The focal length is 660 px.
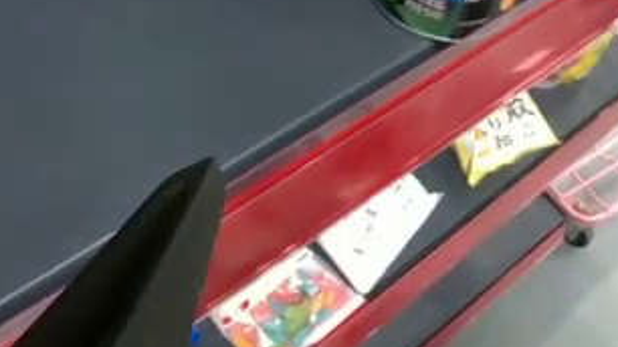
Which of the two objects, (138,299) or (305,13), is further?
(305,13)

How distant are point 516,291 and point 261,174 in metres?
1.117

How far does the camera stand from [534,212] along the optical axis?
1160 mm

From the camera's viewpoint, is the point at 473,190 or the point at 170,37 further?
the point at 473,190

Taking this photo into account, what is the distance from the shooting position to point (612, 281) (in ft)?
4.253

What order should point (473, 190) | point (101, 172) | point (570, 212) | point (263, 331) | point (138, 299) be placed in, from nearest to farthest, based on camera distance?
point (138, 299), point (101, 172), point (263, 331), point (473, 190), point (570, 212)

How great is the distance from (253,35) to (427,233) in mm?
454

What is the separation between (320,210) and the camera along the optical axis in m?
0.270

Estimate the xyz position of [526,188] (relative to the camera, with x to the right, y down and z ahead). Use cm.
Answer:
(25.7, 1.8, 75.6)

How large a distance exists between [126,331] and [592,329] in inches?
52.47

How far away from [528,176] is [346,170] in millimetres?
530

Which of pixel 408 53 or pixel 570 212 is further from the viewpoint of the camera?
pixel 570 212

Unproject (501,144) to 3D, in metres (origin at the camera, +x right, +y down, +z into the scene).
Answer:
(0.218, -0.033, 0.729)

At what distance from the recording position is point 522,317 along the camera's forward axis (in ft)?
4.066

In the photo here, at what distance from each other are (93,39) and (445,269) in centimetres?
51.4

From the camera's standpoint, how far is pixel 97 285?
0.101m

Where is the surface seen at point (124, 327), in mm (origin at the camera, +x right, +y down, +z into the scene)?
(-24, 21, 93)

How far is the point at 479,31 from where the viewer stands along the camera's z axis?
0.941 feet

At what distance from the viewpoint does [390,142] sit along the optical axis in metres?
0.277

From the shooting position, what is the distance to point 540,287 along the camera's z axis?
1.269 metres

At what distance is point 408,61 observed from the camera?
0.279 meters

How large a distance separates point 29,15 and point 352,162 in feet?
0.445

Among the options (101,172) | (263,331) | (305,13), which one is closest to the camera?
(101,172)
